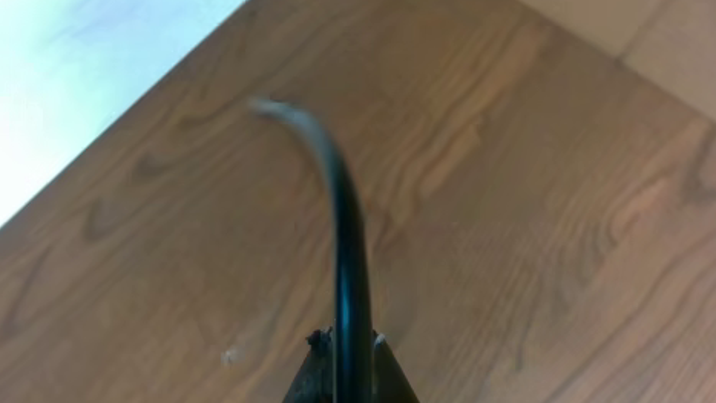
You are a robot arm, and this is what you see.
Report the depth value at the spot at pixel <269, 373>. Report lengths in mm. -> Estimated at 499 mm.
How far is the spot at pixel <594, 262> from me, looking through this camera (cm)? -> It's about 51.8 cm away.
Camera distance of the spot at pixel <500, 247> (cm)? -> Looks like 52.8 cm.
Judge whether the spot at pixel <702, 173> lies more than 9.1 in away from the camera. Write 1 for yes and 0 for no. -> 1
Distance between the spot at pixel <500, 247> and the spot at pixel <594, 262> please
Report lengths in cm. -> Looks like 9.4 cm.
